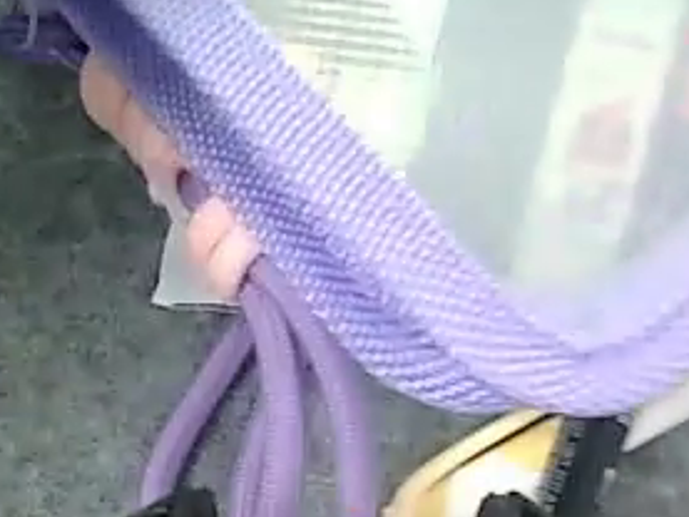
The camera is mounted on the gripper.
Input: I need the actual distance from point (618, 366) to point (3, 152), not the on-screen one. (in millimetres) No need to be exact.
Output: 106 mm
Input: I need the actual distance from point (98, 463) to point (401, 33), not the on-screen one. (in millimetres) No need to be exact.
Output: 89 mm
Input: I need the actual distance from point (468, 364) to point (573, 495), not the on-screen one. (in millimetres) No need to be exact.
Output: 55 mm
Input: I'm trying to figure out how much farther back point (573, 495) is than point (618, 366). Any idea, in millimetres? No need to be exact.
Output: 39 mm
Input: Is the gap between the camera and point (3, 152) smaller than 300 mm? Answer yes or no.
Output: yes
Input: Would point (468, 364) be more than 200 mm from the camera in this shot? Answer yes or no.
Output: no
